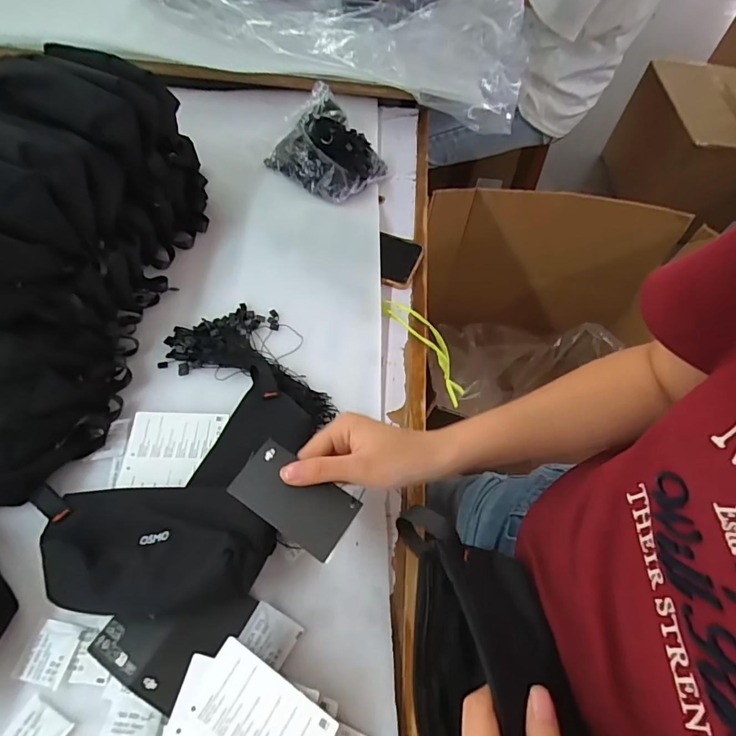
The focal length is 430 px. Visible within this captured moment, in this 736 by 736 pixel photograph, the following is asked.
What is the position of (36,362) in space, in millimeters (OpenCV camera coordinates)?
(-298, -5, 391)

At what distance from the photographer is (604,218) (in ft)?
3.178

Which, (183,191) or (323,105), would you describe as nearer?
(183,191)

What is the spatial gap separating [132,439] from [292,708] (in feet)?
0.893

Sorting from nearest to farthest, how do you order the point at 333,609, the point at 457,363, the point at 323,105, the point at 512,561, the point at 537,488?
the point at 512,561
the point at 333,609
the point at 537,488
the point at 323,105
the point at 457,363

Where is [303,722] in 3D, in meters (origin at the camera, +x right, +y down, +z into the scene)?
(-0.041, 0.227, 0.278)

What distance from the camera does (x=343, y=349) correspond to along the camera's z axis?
1.626 ft

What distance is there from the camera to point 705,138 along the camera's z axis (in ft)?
6.103

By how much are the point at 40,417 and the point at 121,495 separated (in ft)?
0.326

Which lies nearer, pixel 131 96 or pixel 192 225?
pixel 131 96

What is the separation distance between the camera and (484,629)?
0.876 ft

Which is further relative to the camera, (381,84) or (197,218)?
(381,84)

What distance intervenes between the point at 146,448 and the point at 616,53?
3.689 feet

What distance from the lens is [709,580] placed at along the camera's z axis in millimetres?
204

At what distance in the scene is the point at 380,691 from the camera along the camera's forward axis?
0.326 m

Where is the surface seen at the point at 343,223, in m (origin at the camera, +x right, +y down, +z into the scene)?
(-0.033, -0.193, 0.577)

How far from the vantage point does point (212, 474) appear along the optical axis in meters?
0.376

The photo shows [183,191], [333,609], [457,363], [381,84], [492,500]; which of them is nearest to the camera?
[333,609]

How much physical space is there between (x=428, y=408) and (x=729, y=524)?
490mm

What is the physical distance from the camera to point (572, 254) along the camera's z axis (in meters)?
1.059

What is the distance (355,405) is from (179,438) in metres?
0.177

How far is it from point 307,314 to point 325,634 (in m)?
0.325

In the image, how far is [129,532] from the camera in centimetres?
34.6
